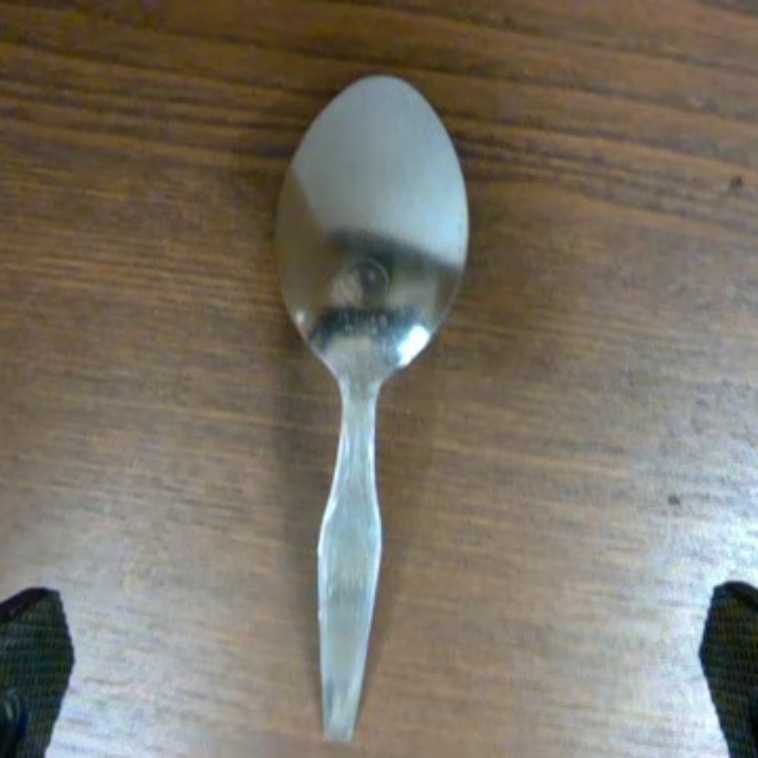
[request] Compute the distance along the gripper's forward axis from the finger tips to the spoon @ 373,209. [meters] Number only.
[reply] 0.027
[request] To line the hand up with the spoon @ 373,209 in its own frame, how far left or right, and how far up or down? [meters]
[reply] left 0.002, then up 0.051
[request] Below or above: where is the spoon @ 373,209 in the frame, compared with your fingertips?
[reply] above
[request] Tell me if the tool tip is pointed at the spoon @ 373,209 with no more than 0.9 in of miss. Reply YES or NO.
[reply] NO
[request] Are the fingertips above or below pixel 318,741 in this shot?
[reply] above
